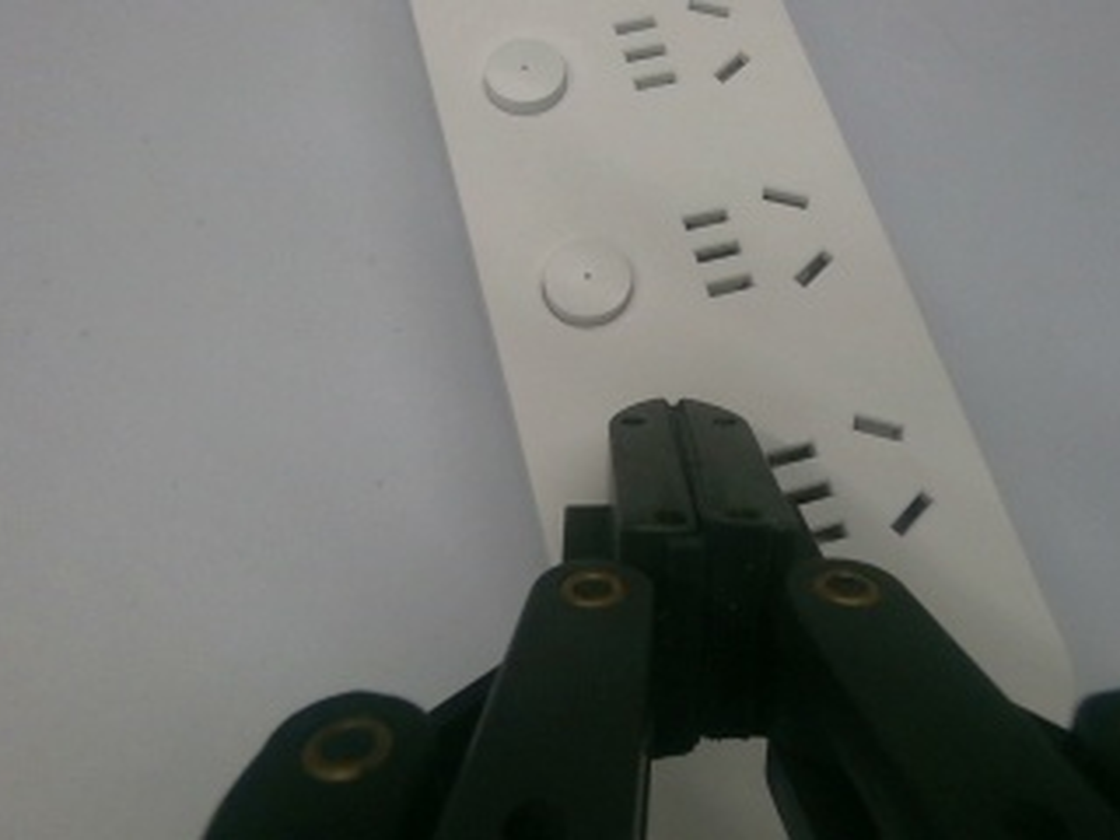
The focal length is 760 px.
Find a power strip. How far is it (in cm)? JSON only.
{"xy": [687, 264], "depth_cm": 12.3}
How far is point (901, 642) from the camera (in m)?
0.062
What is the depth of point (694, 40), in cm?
13.7
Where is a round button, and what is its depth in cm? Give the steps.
Location: (523, 68)
Endpoints: (484, 77), (565, 77)
Span in the image = 565 - 484 = 81 px
Actual span ≈ 1.4 cm
Distance = focal length * actual span / span in the image = 760 * 1.4 / 81 = 13.1 cm
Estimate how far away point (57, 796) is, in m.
0.127
